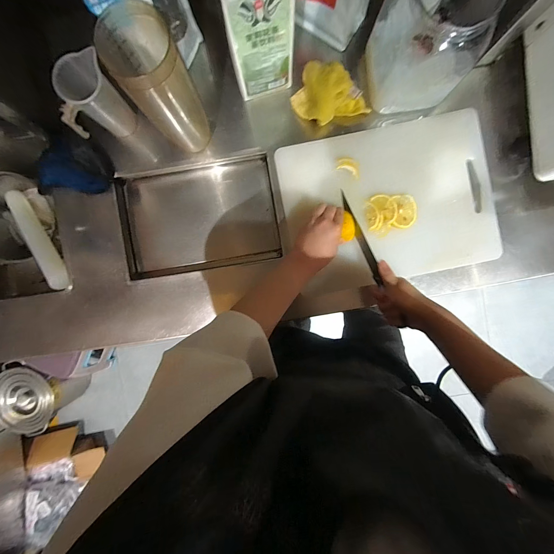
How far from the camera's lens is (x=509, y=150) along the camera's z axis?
53.9 centimetres

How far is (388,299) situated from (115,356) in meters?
1.51

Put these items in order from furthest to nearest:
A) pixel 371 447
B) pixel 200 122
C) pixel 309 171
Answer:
pixel 309 171
pixel 200 122
pixel 371 447

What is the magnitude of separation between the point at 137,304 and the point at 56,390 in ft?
3.76

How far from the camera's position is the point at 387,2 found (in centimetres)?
44.9

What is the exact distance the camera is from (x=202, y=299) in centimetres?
53.1

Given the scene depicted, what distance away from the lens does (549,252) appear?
0.53 m

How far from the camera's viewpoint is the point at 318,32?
0.52 meters

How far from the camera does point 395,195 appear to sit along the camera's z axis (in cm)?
50.4

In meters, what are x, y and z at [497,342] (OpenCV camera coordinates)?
(1.158, 0.345, 1.430)

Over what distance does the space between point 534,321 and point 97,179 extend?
2059 millimetres

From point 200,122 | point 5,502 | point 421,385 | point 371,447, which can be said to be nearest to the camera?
point 371,447

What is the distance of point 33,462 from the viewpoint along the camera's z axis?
1487 millimetres

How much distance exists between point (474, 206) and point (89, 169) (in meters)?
0.74

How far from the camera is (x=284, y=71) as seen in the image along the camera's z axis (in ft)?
1.56

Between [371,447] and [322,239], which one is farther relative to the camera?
[322,239]

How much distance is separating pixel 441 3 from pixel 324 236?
1.421 ft

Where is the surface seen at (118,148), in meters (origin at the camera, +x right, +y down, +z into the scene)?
(-0.323, -0.262, 0.556)

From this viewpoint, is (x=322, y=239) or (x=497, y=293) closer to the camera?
(x=322, y=239)

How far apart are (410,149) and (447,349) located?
36.7cm

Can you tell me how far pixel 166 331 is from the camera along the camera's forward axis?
538mm

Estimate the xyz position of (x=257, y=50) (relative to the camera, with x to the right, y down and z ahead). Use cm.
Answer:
(-3.1, -35.0, 42.0)

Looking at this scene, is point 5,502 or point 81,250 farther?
point 5,502
